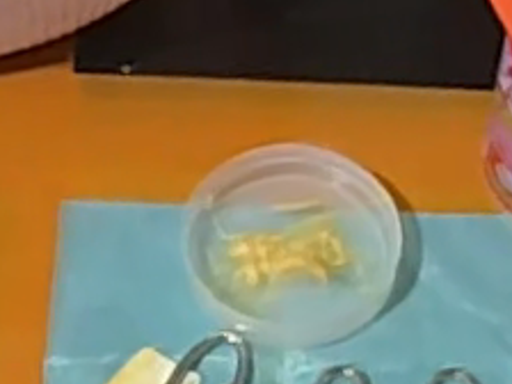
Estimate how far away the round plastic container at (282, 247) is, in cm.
40.8
